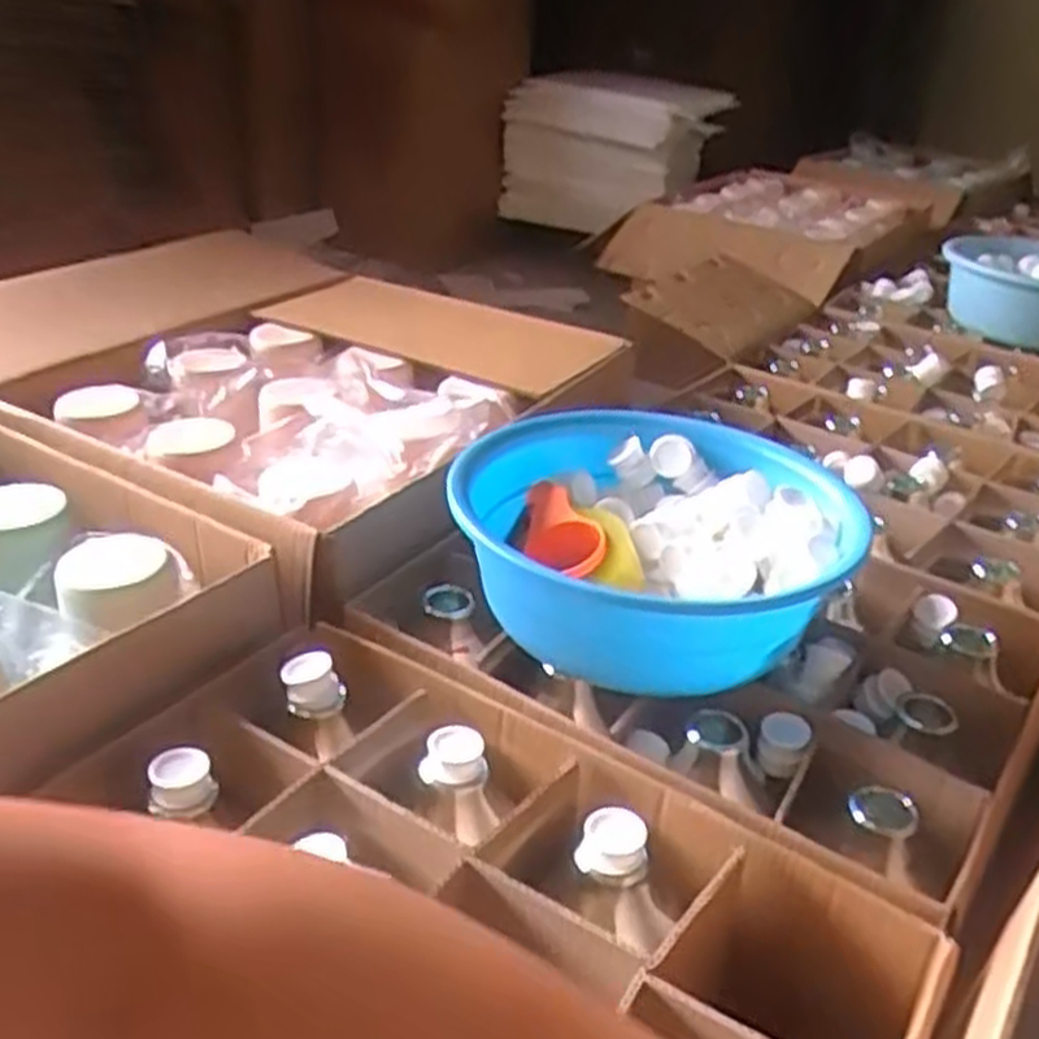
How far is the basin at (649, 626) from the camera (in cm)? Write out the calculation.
Endpoints: (449, 515), (870, 515)
Real size ≈ 38.6 cm
Size in pixels = 870 - 449 = 421 px
Focal length ≈ 1020 px
Depth = focal length × real size / size in pixels = 1020 × 38.6 / 421 = 93.5 cm
